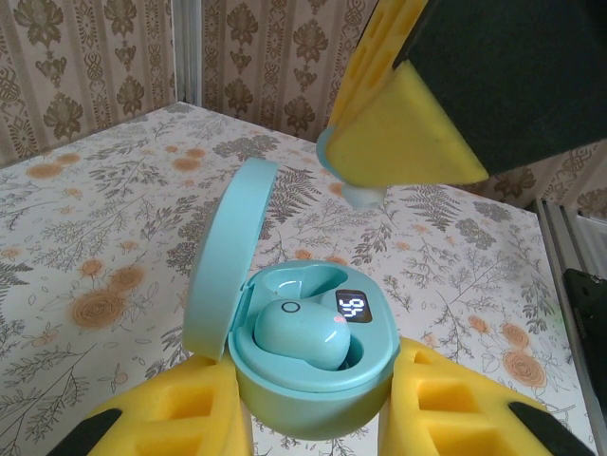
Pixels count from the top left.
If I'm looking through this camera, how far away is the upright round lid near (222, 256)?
About 2.6 in.
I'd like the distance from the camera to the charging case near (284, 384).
About 2.8 in.
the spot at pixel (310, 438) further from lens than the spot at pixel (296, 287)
No.
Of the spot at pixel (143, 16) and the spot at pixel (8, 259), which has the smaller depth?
The spot at pixel (8, 259).
